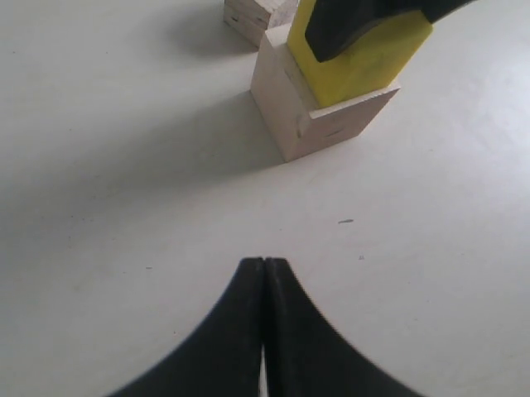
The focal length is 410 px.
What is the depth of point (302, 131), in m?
0.303
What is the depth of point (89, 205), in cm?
31.6
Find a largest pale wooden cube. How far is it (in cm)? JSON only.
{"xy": [304, 128], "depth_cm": 29.8}
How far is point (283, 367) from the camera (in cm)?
6.8
